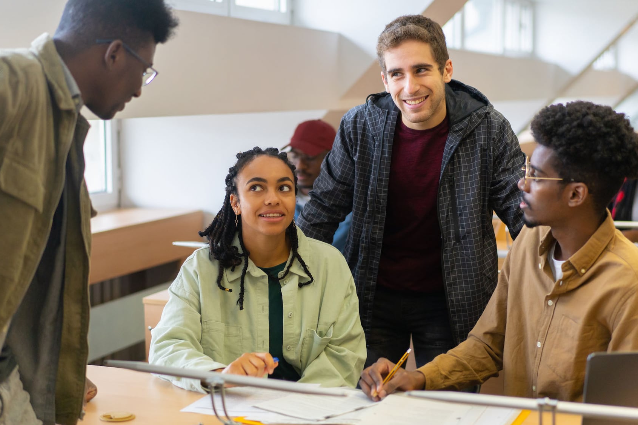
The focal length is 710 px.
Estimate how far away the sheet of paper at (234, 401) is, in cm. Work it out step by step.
Opposite edges: (181, 410), (287, 393)
Actual size ≈ 24.0 cm
Apparent size = √((287 - 181)² + (410 - 393)²) = 107 px
Depth = focal length × actual size / apparent size = 710 × 24.0 / 107 = 159.3 cm
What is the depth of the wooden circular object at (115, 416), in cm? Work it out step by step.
Opposite edges: (99, 417), (135, 417)
Actual size ≈ 7.6 cm
Apparent size = 135 - 99 = 36 px
Depth = focal length × actual size / apparent size = 710 × 7.6 / 36 = 149.9 cm
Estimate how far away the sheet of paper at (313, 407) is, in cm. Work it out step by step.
Opposite edges: (257, 407), (374, 403)
Actual size ≈ 25.6 cm
Apparent size = √((374 - 257)² + (407 - 403)²) = 117 px
Depth = focal length × actual size / apparent size = 710 × 25.6 / 117 = 155.4 cm
